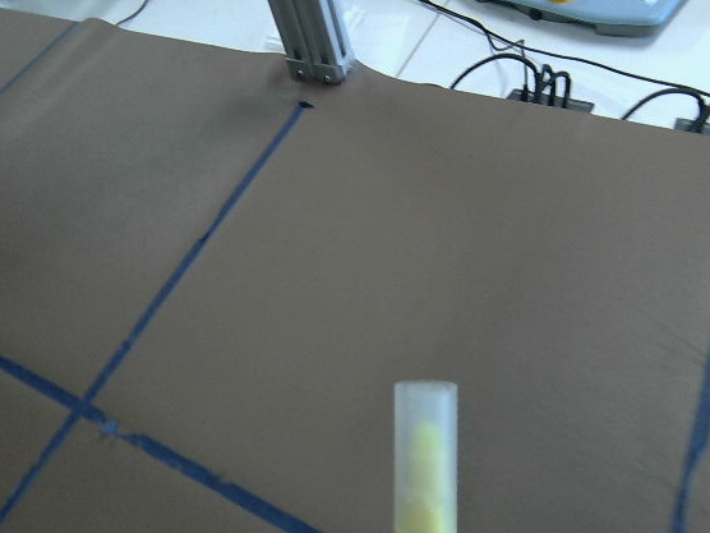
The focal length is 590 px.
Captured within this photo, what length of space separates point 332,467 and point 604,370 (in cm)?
18.8

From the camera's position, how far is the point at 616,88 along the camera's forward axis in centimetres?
66.1

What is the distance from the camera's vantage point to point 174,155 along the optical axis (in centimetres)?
59.4

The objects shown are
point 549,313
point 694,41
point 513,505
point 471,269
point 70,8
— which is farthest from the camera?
point 70,8

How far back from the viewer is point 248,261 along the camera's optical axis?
1.631ft

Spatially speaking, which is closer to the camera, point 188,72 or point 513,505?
point 513,505

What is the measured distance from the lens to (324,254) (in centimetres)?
48.4

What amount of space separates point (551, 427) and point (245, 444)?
0.662 ft

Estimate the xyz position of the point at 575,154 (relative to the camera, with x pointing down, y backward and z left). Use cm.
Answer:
(-9.4, -48.9, -18.5)

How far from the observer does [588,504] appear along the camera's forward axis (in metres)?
0.341

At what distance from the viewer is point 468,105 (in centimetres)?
54.7

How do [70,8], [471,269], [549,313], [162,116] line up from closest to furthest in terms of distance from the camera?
[549,313]
[471,269]
[162,116]
[70,8]

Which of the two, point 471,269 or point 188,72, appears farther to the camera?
point 188,72

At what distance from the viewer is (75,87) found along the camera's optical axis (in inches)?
27.55

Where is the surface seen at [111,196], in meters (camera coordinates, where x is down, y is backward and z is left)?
(-0.068, -0.579, 0.236)

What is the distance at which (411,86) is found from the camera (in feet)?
1.894

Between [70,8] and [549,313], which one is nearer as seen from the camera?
[549,313]

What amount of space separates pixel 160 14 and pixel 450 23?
0.482m

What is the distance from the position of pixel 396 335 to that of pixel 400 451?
288 millimetres

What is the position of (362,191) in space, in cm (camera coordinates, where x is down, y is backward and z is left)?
(-6.6, -51.6, -0.6)

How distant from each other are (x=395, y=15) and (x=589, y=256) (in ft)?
1.750

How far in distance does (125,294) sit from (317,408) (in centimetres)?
20.5

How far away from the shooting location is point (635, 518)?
332 mm
